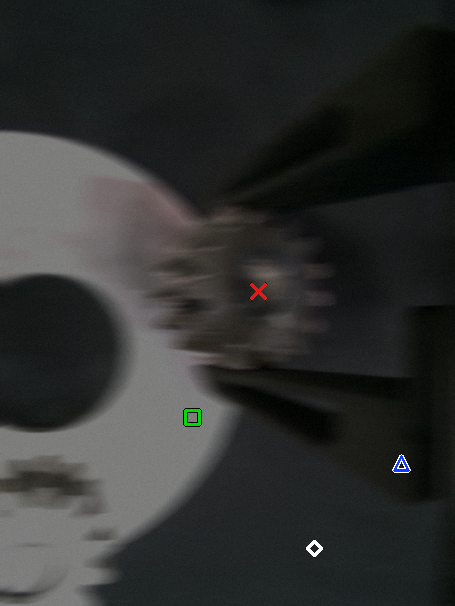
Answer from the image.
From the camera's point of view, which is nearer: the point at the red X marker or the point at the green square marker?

the point at the red X marker

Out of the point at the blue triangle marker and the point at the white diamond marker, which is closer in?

the point at the blue triangle marker

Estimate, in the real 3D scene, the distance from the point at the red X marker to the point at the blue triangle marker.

about 58 mm

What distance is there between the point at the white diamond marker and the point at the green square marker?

about 87 mm

